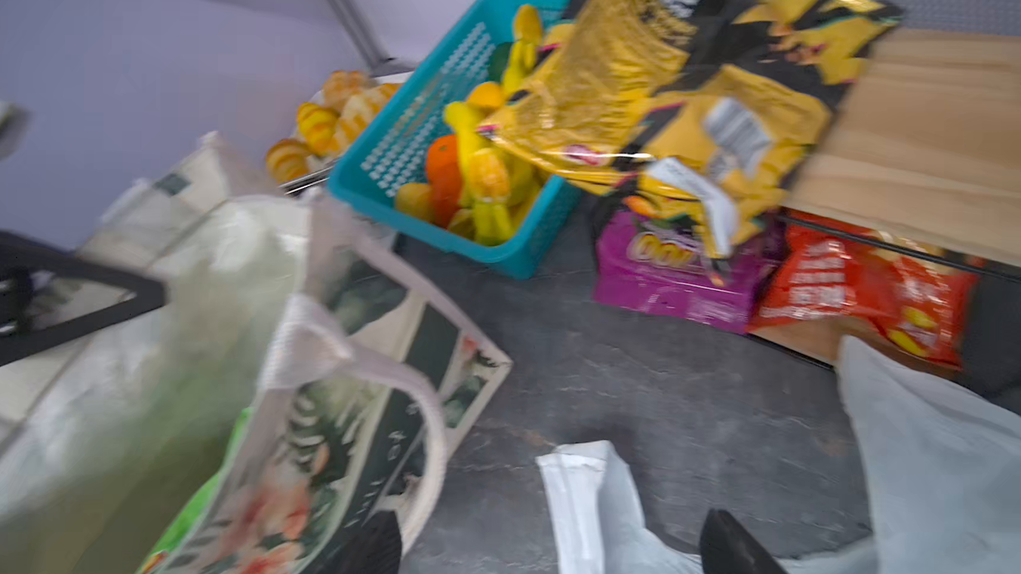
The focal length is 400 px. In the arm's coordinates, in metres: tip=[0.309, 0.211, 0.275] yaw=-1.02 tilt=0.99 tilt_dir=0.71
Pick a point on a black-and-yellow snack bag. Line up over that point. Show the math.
Black-and-yellow snack bag: at (682, 82)
Where the gripper would land: (623, 538)
Gap right in the picture ≈ 0.066 m
Gap up in the picture ≈ 0.206 m
Picture right, in the arm's axes = (cos(yaw), sin(yaw)) = (cos(-1.02), sin(-1.02)) = (0.523, -0.852)
Picture up, in the arm's axes = (-sin(yaw), cos(yaw)) = (0.852, 0.523)
Move = gap right * picture right + gap up * picture up = 0.066 * (0.523, -0.852) + 0.206 * (0.852, 0.523) = (0.210, 0.052) m
New position = tip + move = (0.309, 0.211) + (0.210, 0.052) = (0.519, 0.263) m
Length of the move = sqrt(0.210^2 + 0.052^2) = 0.216 m
Lined up before moving (within 0.02 m)? 0.216 >= 0.02, so no
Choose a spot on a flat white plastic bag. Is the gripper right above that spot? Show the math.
Flat white plastic bag: at (993, 486)
Where the gripper would land: (623, 538)
Gap right in the picture ≈ 0.231 m
Gap up in the picture ≈ 0.024 m
Picture right, in the arm's axes = (cos(yaw), sin(yaw)) = (cos(-1.02), sin(-1.02)) = (0.523, -0.852)
Picture up, in the arm's axes = (-sin(yaw), cos(yaw)) = (0.852, 0.523)
Move = gap right * picture right + gap up * picture up = 0.231 * (0.523, -0.852) + 0.024 * (0.852, 0.523) = (0.141, -0.184) m
New position = tip + move = (0.309, 0.211) + (0.141, -0.184) = (0.450, 0.027) m
Length of the move = sqrt(0.141^2 + (-0.184)^2) = 0.232 m
Lined up (within 0.02 m)? 0.232 >= 0.02, so no
